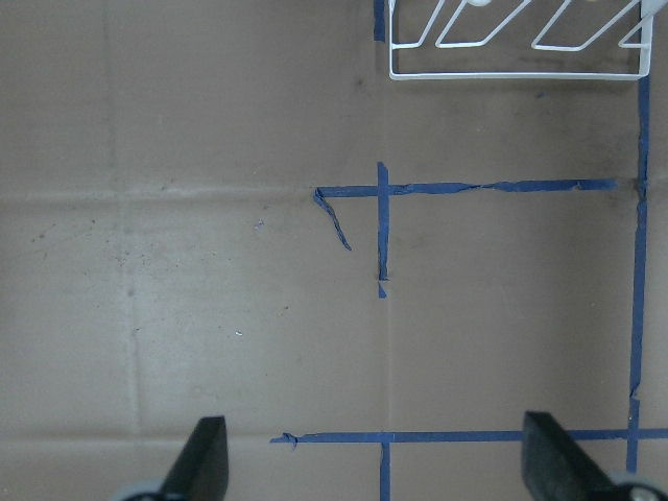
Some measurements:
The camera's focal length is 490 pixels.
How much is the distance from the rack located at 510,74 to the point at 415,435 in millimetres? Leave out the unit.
352

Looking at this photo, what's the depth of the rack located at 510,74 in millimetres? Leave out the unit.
440

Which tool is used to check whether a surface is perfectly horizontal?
A spirit level

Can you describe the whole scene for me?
A flat brown surface, which looks like cardboard or paper with creases, is marked with strips of blue tape that form lines and crosses. Part of a white wire rack is visible at the top right. Two dark gripper fingers poke in at the bottom edge.

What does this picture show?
It shows a brown surface marked with blue tape lines, with part of a white wire rack at the top and a gripper's dark fingers at the bottom.

